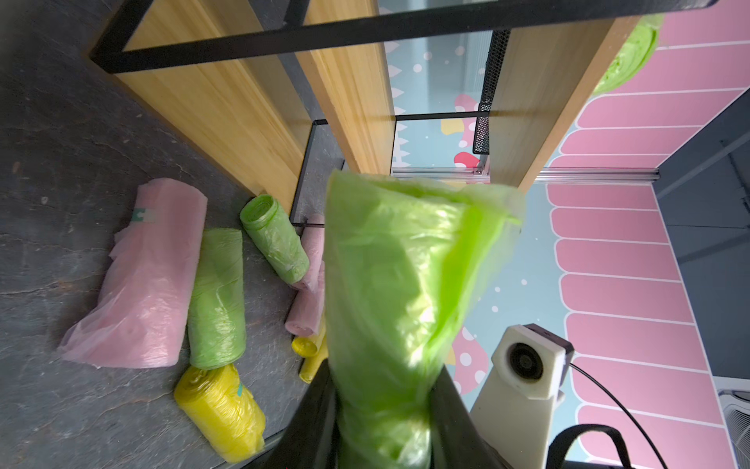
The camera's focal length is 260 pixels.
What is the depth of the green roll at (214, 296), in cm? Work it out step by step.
Physical size ≈ 13.4 cm
Opposite edges: (212, 229), (218, 367)
Apparent size = √((218 - 212)² + (367 - 229)²) = 138 px
Depth = focal length × physical size / apparent size = 260 × 13.4 / 138 = 25.2 cm
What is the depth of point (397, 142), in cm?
87.9
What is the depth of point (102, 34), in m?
0.197
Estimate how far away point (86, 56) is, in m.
0.190
